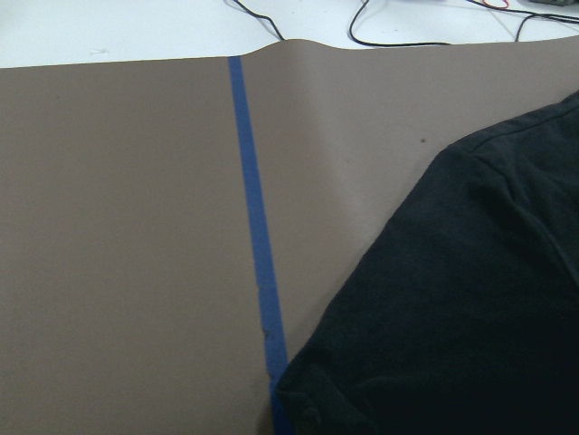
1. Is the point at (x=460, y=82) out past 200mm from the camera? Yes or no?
Yes
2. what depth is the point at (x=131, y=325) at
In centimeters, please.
I'd estimate 20.1cm.
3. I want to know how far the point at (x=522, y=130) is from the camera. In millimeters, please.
I'd estimate 296mm.
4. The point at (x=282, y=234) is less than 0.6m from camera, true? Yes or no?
Yes
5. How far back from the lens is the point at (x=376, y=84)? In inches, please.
The depth is 12.9in.
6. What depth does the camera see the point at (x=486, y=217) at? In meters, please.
Depth: 0.244m.
